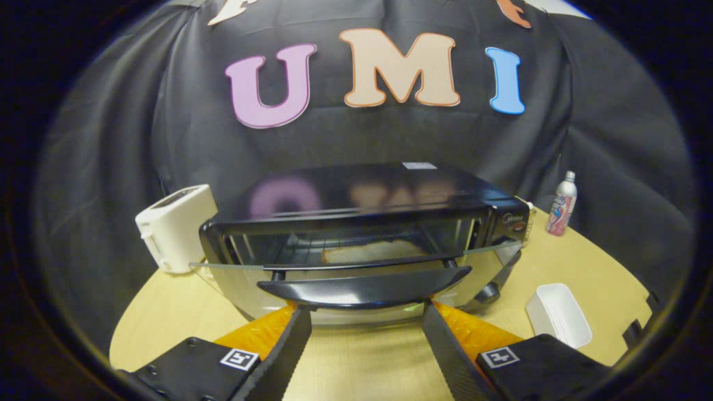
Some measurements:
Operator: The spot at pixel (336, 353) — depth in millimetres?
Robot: approx. 214 mm
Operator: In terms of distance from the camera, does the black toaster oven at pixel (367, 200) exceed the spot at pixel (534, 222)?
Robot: no
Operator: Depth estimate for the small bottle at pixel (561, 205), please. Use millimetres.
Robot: approx. 393 mm
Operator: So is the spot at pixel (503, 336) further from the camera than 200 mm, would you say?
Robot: no
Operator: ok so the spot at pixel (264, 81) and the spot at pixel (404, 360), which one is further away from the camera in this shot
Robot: the spot at pixel (264, 81)
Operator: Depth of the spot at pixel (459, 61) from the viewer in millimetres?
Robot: approx. 542 mm
